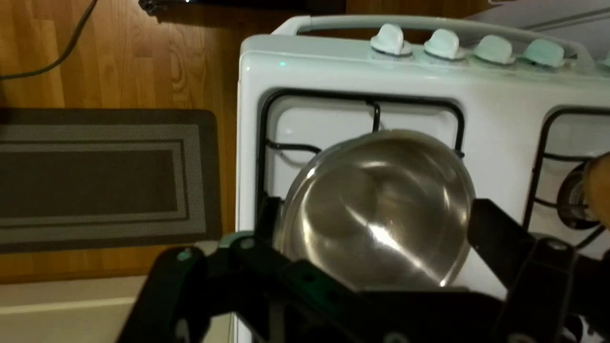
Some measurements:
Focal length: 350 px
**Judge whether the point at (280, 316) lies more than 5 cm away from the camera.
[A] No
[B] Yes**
B

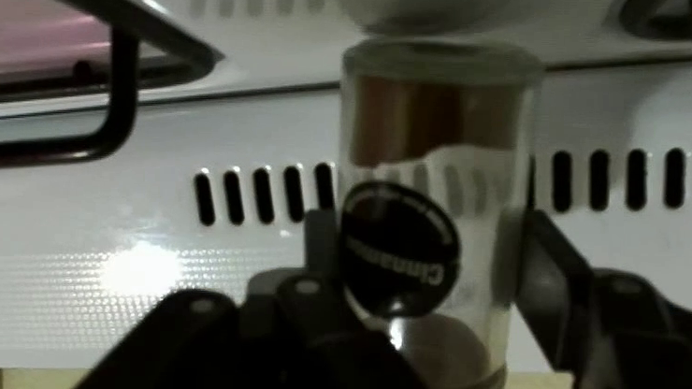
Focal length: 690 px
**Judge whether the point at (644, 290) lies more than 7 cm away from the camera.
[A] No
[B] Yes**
B

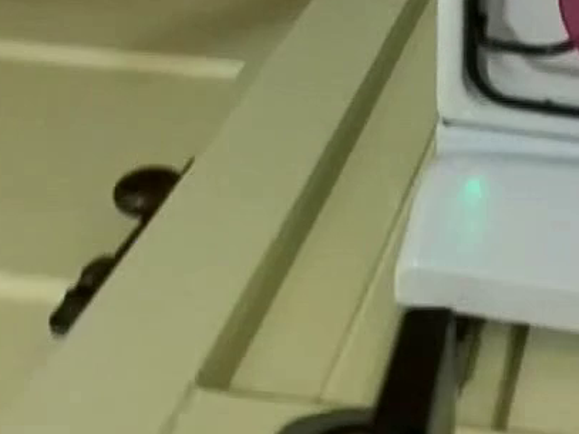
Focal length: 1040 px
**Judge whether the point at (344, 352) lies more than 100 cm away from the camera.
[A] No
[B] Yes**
A

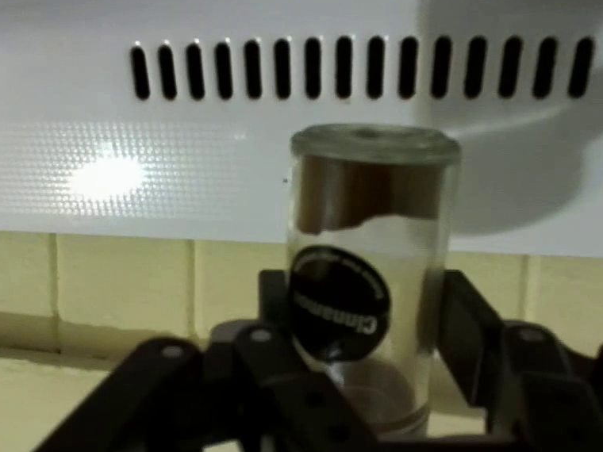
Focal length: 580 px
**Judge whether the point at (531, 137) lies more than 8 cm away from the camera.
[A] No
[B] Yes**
B

